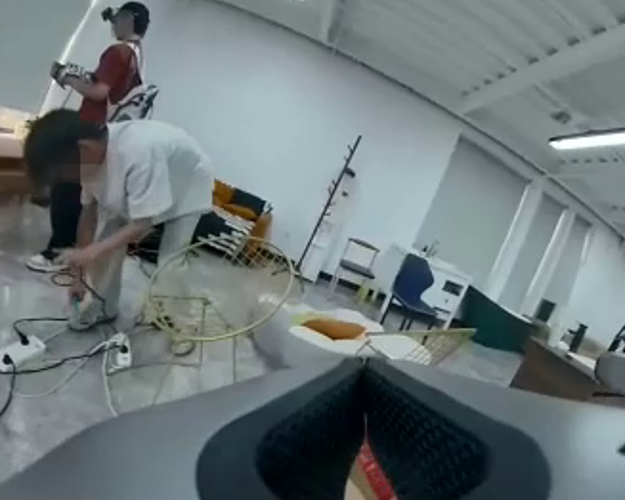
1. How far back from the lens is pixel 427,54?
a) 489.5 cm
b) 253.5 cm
b
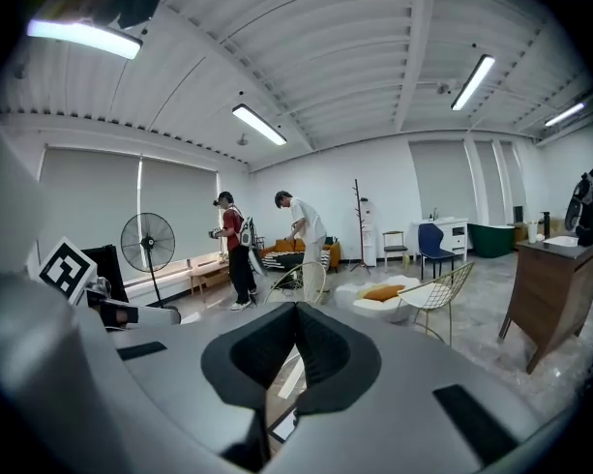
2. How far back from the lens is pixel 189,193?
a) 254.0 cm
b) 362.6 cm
a
